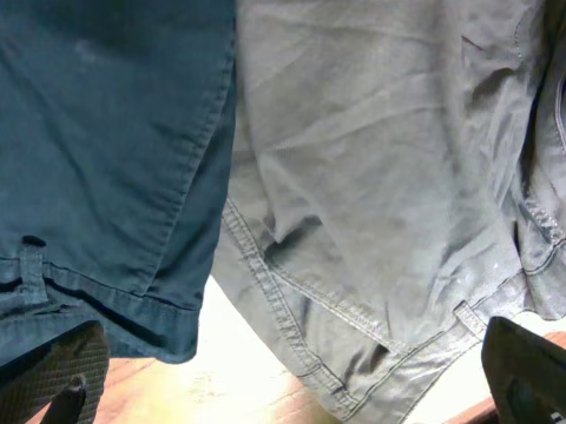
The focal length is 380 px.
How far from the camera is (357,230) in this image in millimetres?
215

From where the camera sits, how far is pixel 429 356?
26.7cm

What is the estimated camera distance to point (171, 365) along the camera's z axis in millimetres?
256

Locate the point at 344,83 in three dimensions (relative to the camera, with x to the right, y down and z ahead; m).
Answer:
(0.031, -0.064, 0.187)

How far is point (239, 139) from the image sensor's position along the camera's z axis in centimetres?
20.4

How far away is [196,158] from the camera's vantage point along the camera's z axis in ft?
0.64

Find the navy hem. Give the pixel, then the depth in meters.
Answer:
(94, 290), 0.211 meters

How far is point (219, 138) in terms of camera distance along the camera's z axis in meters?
0.20

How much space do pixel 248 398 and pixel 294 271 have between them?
0.373 feet

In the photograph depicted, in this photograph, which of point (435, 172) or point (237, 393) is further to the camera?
point (237, 393)

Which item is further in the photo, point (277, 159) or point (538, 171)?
point (538, 171)

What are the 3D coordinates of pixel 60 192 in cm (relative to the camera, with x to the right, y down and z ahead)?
(-11.3, -1.0, 19.6)

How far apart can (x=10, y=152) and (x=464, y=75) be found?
233 millimetres

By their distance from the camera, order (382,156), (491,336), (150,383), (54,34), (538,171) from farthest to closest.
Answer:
(150,383), (538,171), (382,156), (54,34), (491,336)

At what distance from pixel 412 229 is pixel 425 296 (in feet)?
0.15

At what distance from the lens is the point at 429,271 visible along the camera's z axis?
22.9 centimetres

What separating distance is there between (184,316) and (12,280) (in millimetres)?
93

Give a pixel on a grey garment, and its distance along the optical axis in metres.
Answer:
[413,177], 0.210 metres

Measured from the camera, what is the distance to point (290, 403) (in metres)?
0.28
